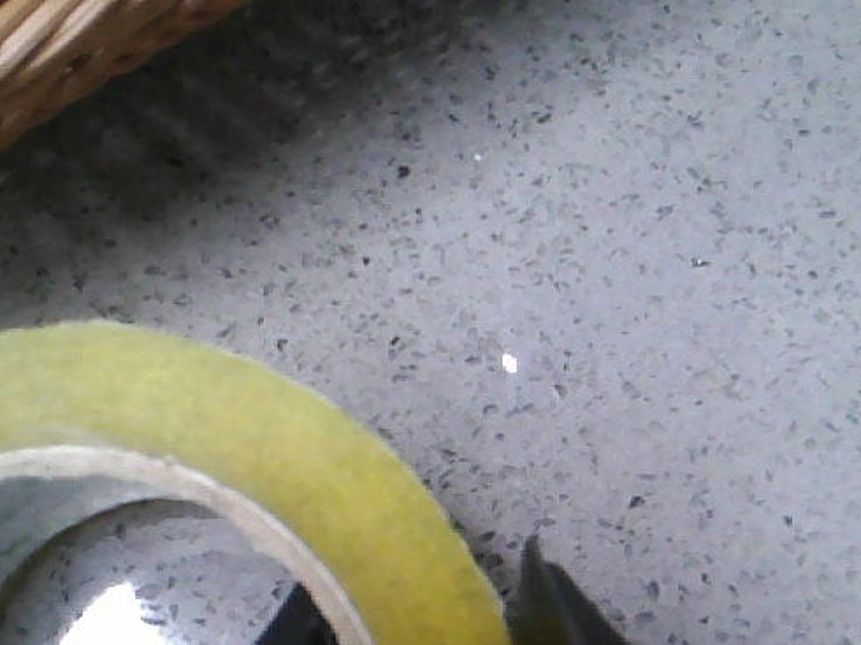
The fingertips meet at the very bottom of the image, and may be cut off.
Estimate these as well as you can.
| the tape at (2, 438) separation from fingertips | 6.0 cm |
